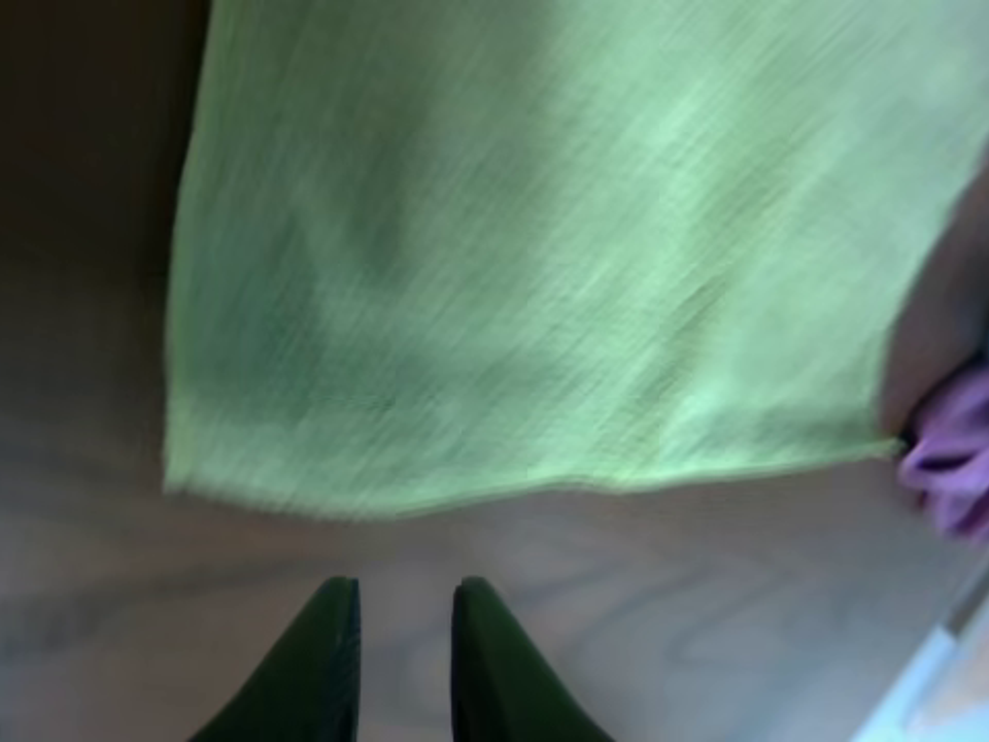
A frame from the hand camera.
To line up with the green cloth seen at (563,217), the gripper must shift right.
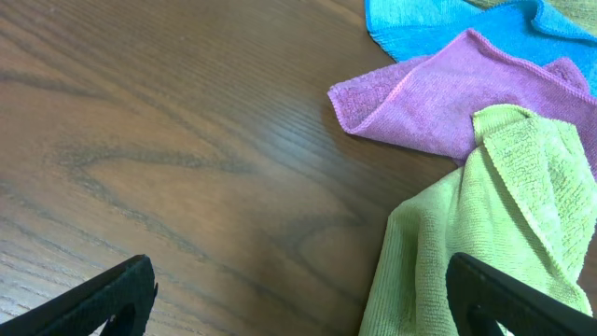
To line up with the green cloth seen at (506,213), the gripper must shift right.
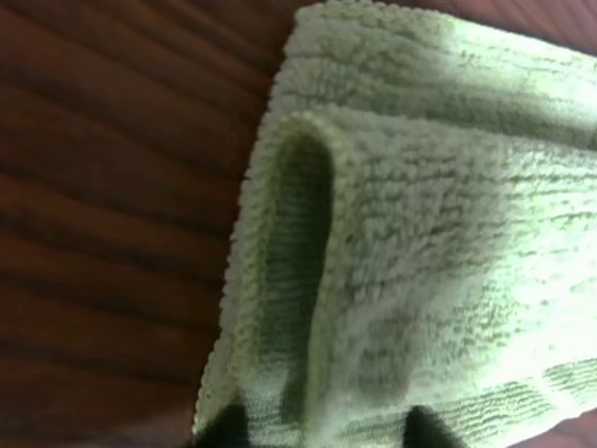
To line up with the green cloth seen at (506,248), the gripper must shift right.
